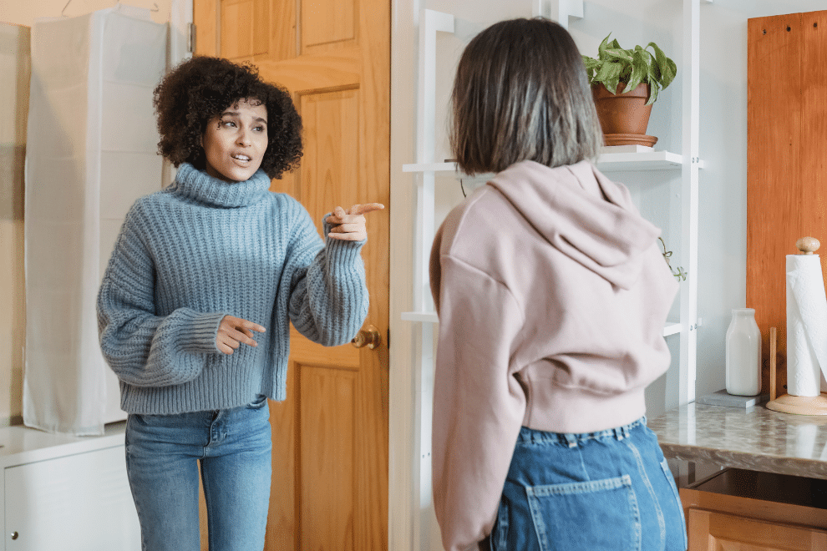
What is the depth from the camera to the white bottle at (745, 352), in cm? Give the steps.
Edge pixels: (744, 307), (743, 396)
Real size across the line of sight ~ 20.3 cm
Size in pixels = sqrt((744 - 743)**2 + (396 - 307)**2) = 89 px
Focal length ~ 750 px
Depth = focal length * real size / size in pixels = 750 * 20.3 / 89 = 171.1 cm
